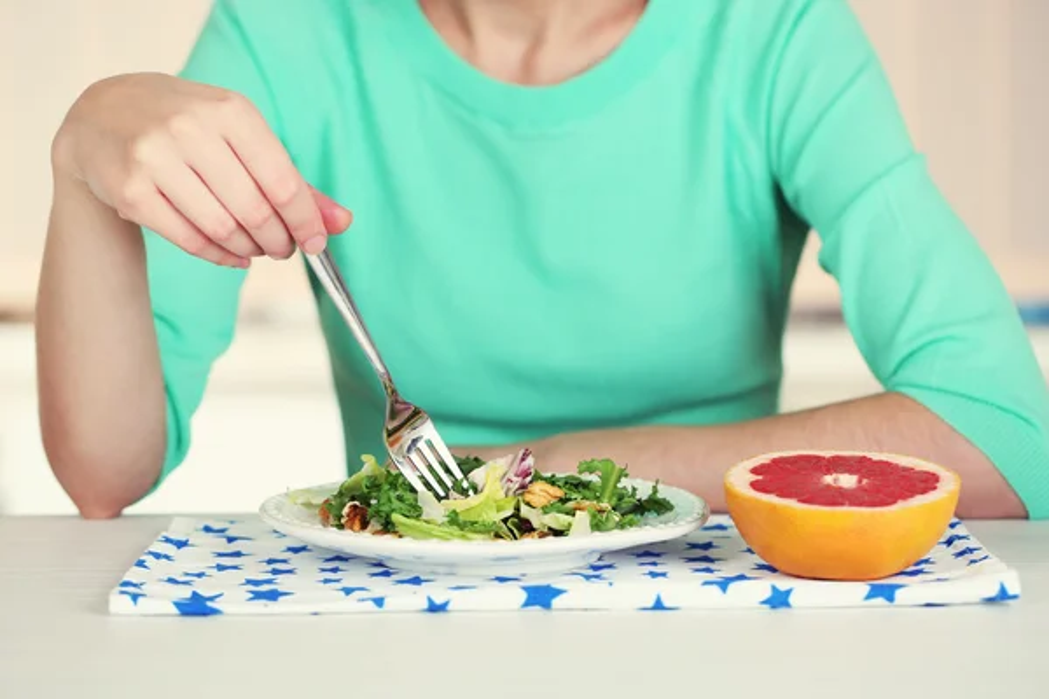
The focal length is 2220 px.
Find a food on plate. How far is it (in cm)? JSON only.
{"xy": [492, 502], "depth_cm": 108.9}
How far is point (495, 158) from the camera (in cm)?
153.6
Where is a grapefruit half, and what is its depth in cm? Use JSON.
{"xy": [841, 511], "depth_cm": 104.4}
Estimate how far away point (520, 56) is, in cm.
155.7
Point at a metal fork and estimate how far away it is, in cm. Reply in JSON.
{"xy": [401, 413], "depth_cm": 120.4}
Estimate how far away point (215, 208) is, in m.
1.149
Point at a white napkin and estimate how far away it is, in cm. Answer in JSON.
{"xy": [598, 586], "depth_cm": 103.8}
